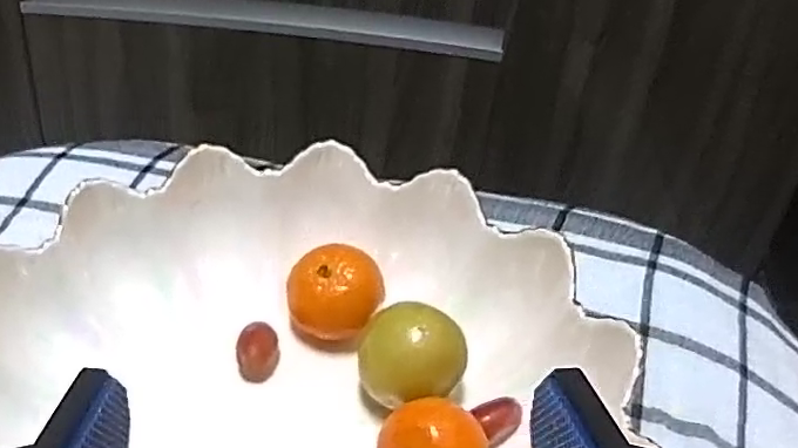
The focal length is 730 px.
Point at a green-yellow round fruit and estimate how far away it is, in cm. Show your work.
Pixel: (413, 355)
Endpoints: (358, 362), (465, 341)
Span in pixels = √((465 - 358)² + (362 - 341)²) = 109 px
Physical span ≈ 4.6 cm
Depth = focal length × physical span / span in pixels = 730 × 4.6 / 109 = 30.8 cm
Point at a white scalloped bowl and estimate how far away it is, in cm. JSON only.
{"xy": [146, 286], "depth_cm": 34.3}
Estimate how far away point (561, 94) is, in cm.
79.7
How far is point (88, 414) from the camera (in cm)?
10.4
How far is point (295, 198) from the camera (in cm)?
36.5
